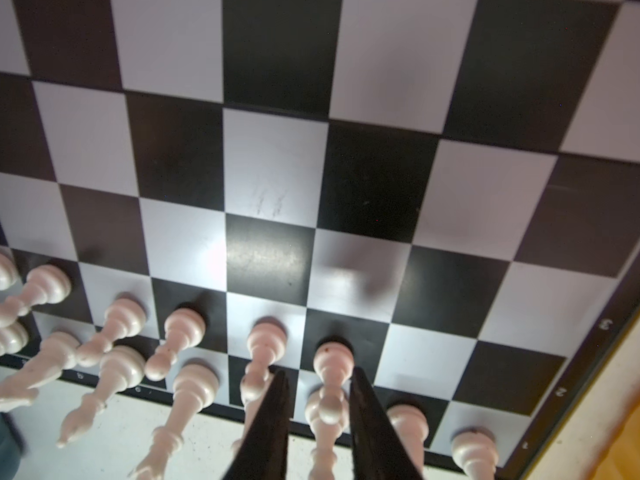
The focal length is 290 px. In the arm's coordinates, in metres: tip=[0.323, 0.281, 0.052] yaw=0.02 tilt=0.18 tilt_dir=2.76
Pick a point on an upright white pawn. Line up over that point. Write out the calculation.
Upright white pawn: pixel (331, 361)
Where the gripper would land: (322, 332)
Offset right in the picture ≈ 0.005 m
Offset up in the picture ≈ -0.008 m
Picture right, in the arm's axes = (cos(yaw), sin(yaw)) = (cos(0.02), sin(0.02)) = (1.000, 0.020)
Picture up, in the arm's axes = (-sin(yaw), cos(yaw)) = (-0.020, 1.000)
Move = offset right · picture right + offset up · picture up = 0.005 · (1.000, 0.020) + (-0.008) · (-0.020, 1.000) = (0.005, -0.008) m
Goal = tip + move = (0.323, 0.281) + (0.005, -0.008) = (0.328, 0.273) m
Length of the move = √(0.005² + (-0.008)²) = 0.009 m
Already lined up (within 0.02 m)? 0.009 < 0.02, so yes
